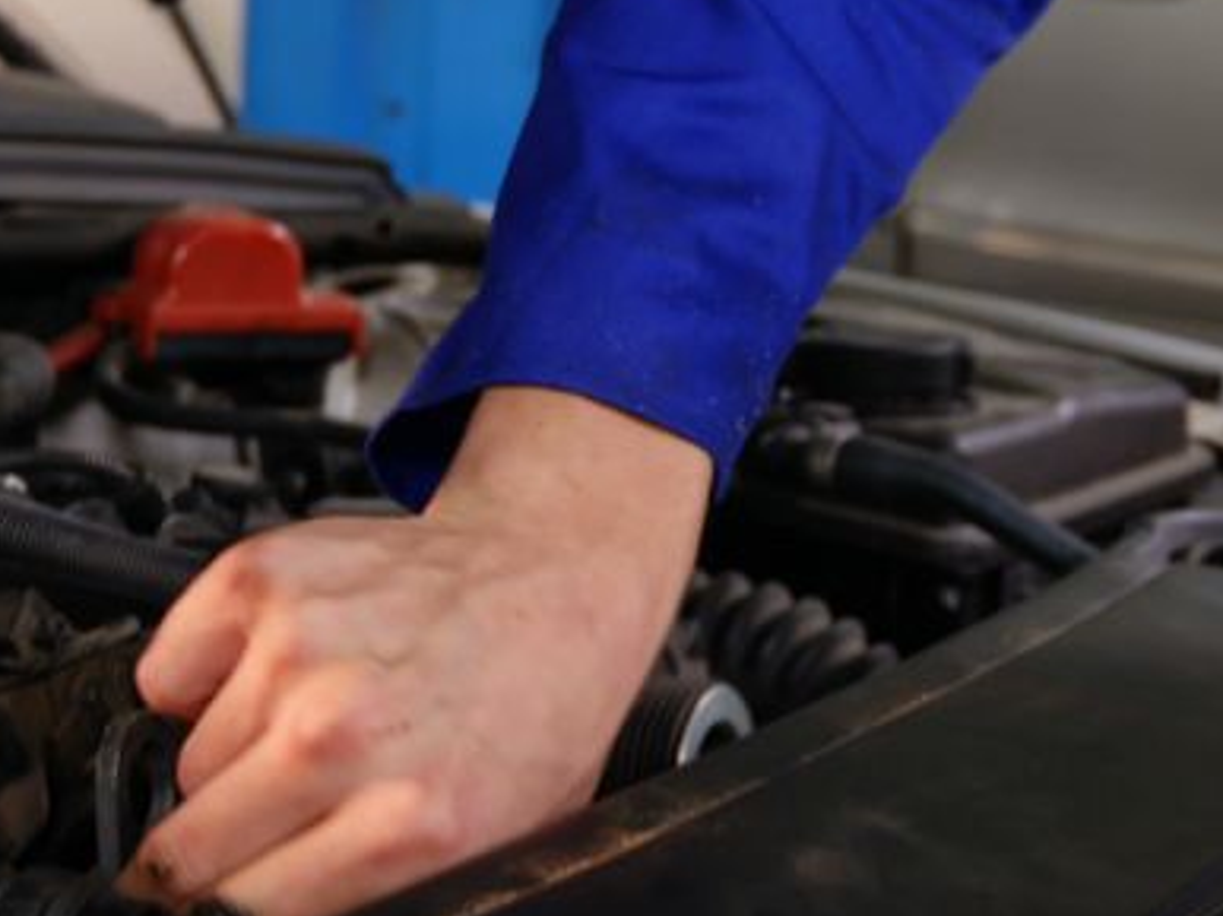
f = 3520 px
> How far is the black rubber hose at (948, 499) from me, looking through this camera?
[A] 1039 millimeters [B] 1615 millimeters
A
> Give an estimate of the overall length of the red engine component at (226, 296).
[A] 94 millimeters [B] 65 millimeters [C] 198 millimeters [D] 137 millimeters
A
